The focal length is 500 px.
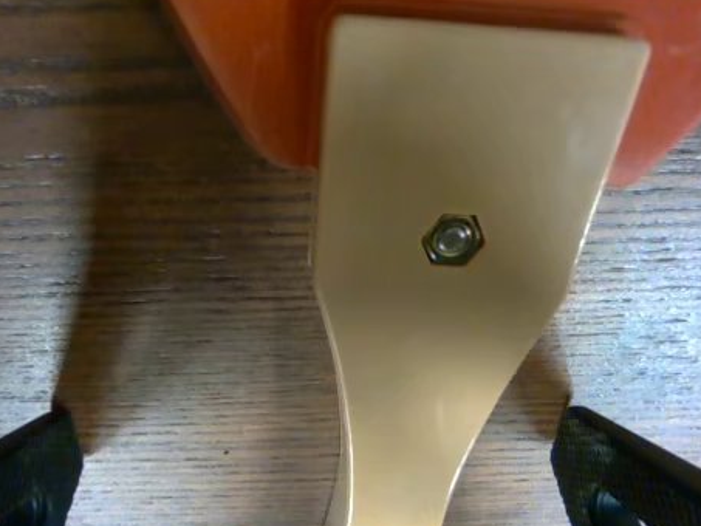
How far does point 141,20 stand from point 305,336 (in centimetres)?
5.4

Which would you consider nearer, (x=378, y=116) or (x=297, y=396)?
(x=378, y=116)

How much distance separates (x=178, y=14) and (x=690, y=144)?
0.242 ft

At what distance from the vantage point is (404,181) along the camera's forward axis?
0.190 ft

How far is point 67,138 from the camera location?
0.229 feet

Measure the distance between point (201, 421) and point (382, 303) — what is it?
0.168ft

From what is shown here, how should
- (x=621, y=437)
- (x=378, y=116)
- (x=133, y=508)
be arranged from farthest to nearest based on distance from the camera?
(x=133, y=508)
(x=621, y=437)
(x=378, y=116)

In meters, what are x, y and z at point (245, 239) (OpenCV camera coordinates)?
(-0.017, -0.004, 0.079)

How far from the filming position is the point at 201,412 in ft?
0.31

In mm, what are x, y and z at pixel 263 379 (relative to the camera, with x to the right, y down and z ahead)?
(-16, 21, 92)

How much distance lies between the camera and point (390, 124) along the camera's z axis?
55mm

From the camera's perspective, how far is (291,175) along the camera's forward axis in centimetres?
7.5

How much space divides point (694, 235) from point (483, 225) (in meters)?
0.05

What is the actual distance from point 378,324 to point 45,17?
0.06 meters

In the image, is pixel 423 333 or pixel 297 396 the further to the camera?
pixel 297 396

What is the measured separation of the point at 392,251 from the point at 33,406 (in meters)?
0.08

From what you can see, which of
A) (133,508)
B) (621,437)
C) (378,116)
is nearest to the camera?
(378,116)

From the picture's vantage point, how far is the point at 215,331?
0.09 m

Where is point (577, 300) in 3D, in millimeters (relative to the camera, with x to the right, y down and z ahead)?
(39, 6, 88)

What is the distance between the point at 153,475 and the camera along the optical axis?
0.332 feet

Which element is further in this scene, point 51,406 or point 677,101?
point 51,406

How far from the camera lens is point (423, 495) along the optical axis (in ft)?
0.27

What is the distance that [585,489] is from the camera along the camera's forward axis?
88 millimetres
